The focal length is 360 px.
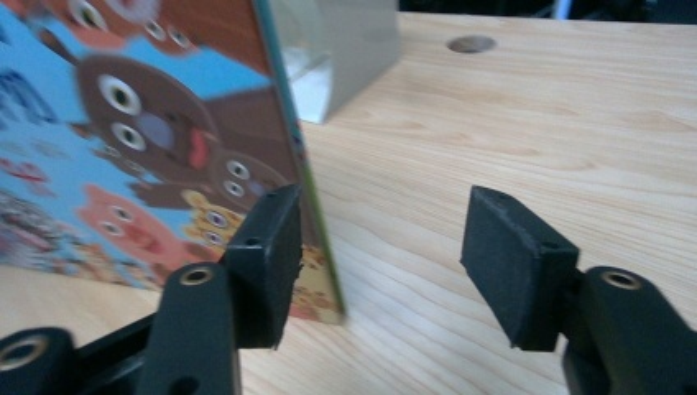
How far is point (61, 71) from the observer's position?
0.396 ft

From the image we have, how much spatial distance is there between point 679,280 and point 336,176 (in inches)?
7.53

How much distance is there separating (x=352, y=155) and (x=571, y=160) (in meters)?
0.15

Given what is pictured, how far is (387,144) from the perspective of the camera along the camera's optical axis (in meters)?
0.27

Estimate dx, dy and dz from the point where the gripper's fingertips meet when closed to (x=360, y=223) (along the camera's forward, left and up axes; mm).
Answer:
(106, 1, -7)

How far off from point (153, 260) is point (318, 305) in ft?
0.29

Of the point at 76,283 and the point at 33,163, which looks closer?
the point at 33,163

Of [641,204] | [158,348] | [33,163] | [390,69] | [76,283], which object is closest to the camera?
[158,348]

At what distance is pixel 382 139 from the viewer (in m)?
0.28

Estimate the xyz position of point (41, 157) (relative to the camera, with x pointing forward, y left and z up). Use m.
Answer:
(0.152, 0.131, 0.018)

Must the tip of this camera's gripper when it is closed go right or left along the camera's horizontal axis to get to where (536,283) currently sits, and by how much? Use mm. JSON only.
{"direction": "right", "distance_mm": 29}

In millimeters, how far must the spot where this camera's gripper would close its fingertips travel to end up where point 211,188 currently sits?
63

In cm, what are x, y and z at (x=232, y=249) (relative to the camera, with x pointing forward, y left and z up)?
(7.0, 2.2, -1.0)

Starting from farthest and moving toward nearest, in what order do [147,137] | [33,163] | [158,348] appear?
[33,163] → [147,137] → [158,348]

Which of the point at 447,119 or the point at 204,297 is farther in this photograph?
the point at 447,119

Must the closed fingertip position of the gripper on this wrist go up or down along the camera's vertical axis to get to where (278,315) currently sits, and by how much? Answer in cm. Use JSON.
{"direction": "down", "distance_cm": 1.8}

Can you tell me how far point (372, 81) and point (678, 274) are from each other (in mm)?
269

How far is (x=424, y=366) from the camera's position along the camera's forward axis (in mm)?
153

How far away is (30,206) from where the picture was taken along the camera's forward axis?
18.0 centimetres

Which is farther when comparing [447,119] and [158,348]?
[447,119]

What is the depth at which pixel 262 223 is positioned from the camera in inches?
3.12

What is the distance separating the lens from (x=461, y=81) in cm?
32.4

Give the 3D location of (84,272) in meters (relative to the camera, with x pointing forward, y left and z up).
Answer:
(0.212, 0.157, -0.044)

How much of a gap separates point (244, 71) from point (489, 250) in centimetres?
8.3

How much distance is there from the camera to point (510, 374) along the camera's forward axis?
14.5 centimetres

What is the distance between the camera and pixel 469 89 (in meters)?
0.31

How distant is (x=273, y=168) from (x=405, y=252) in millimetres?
105
